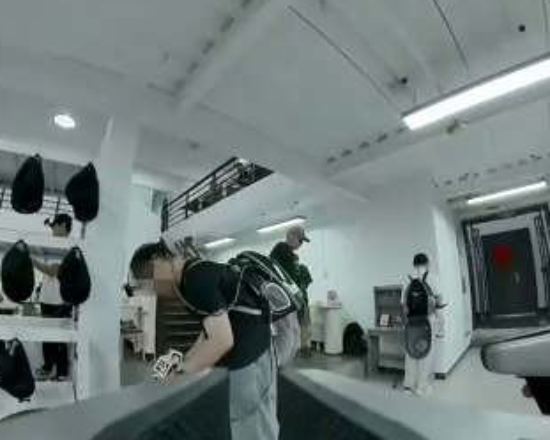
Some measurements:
Query: Is the spot at pixel x=84, y=292 nearer to the camera than the spot at pixel x=395, y=80, or the other way round? Answer in a sentence.
Result: Checking the spot at pixel x=395, y=80 against the spot at pixel x=84, y=292, the one with less depth is the spot at pixel x=84, y=292.
Query: Say the depth of the spot at pixel x=80, y=322. No need to be exact. Answer in a sentence.
Result: The depth at the spot at pixel x=80, y=322 is 1.0m.
Query: Say how far the spot at pixel x=312, y=16 is from the spot at pixel x=114, y=165. No need to be exact. Answer in a sentence.
Result: distance from the spot at pixel x=312, y=16 to the spot at pixel x=114, y=165 is roughly 1.6m
Query: How much distance separates the camera from the spot at pixel x=312, y=16? No need to be exact. Answer in a sentence.
Result: The spot at pixel x=312, y=16 sits 1.5m from the camera.
